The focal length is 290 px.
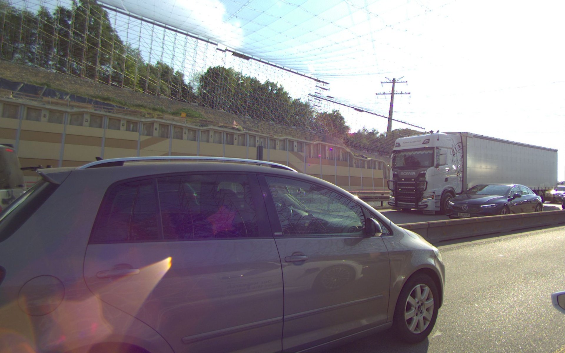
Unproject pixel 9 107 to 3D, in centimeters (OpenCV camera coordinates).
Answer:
(-3841, -949, 4045)

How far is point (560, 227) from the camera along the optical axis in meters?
9.74

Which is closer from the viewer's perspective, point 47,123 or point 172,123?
point 47,123

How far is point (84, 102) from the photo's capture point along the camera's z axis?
152 feet

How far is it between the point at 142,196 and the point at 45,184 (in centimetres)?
73

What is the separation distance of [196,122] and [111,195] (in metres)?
57.1

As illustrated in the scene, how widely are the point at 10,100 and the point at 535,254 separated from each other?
56.3m

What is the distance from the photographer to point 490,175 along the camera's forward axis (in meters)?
16.3

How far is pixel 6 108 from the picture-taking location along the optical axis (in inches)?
1585

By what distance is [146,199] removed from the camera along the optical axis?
2.37 m

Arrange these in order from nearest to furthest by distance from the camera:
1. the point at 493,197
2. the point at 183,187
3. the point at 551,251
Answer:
the point at 183,187
the point at 551,251
the point at 493,197

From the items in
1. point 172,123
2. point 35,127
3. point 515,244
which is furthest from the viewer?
point 172,123

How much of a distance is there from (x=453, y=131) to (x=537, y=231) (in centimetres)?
698

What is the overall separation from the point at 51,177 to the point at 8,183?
0.66 feet

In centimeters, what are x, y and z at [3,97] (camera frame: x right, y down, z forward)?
(-3833, -1056, 3944)

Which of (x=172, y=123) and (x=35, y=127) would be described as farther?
(x=172, y=123)

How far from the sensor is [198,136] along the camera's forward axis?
54.1 meters

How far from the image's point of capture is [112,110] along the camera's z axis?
4839cm

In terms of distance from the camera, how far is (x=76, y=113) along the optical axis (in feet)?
146

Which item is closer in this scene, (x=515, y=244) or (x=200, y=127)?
(x=515, y=244)

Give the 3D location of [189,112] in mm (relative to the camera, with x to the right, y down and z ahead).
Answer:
(-21892, -14614, 66469)

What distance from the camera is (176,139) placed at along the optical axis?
169 ft

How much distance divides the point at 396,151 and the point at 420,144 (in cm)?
142
